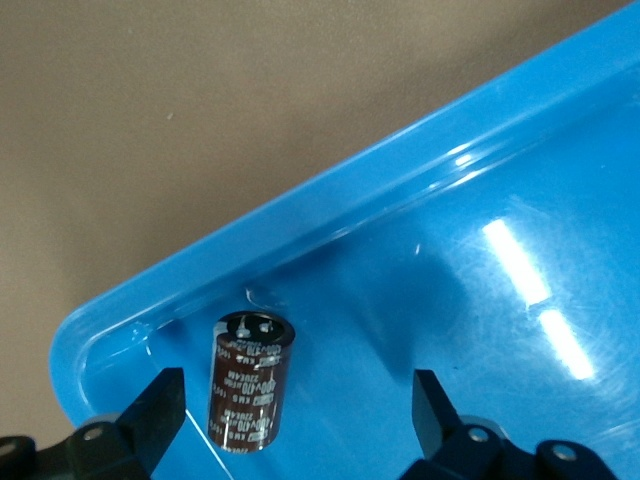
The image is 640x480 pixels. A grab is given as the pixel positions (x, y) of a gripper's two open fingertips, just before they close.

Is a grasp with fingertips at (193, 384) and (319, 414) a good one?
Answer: Yes

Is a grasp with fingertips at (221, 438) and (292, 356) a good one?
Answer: No

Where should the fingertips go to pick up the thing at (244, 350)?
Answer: [[201, 350], [319, 379]]

